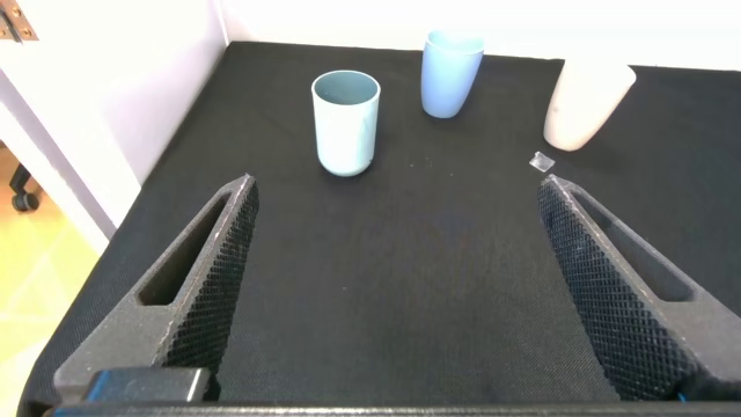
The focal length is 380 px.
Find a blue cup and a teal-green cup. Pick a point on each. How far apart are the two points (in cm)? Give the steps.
Blue cup: pixel (449, 73), depth ~ 46.7 cm
Teal-green cup: pixel (346, 122), depth ~ 37.6 cm
Difference across the image ~ 14.9 cm
Depth difference = 46.7 - 37.6 = 9.1 cm
Total distance = sqrt(difference across the image**2 + depth difference**2) = sqrt(14.9**2 + 9.1**2) = 17.5 cm
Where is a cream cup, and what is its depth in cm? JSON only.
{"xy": [587, 104], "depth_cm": 43.3}
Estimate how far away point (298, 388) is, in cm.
28.0
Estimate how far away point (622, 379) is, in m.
0.082
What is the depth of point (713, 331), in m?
0.069
